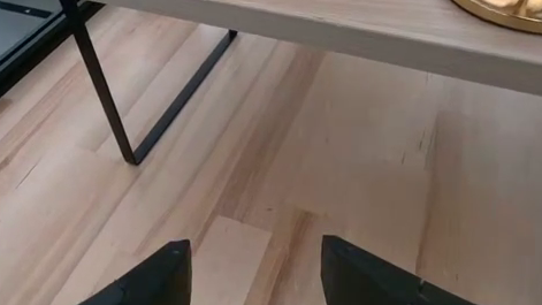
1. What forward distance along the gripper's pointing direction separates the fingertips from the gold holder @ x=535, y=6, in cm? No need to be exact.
5 cm
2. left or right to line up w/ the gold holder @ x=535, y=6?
right
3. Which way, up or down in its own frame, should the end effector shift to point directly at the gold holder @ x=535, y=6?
up
